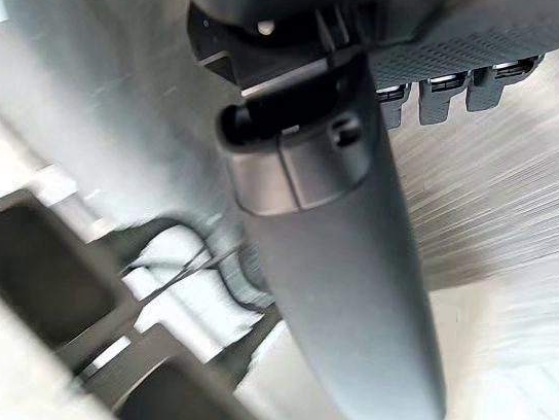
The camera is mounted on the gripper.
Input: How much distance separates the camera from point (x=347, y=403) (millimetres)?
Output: 74 millimetres
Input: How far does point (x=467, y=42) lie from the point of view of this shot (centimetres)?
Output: 5.8 centimetres
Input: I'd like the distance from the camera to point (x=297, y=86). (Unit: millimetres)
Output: 50 millimetres
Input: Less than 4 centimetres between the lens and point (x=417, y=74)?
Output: No
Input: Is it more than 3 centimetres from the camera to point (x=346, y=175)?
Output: Yes
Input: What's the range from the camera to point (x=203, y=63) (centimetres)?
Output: 6.9 centimetres
